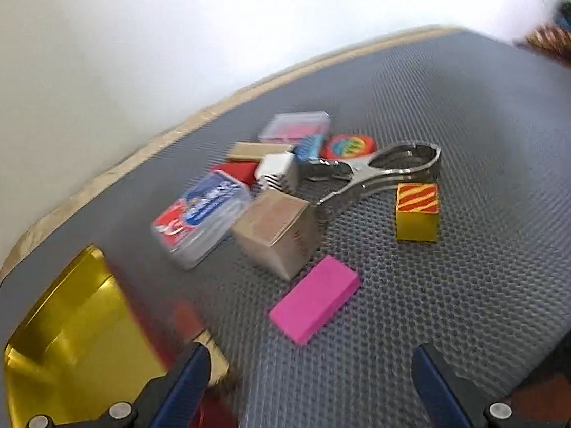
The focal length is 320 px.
physical length of the orange striped block (m) ... 0.043
sensor-to-orange striped block distance (m) ... 0.217
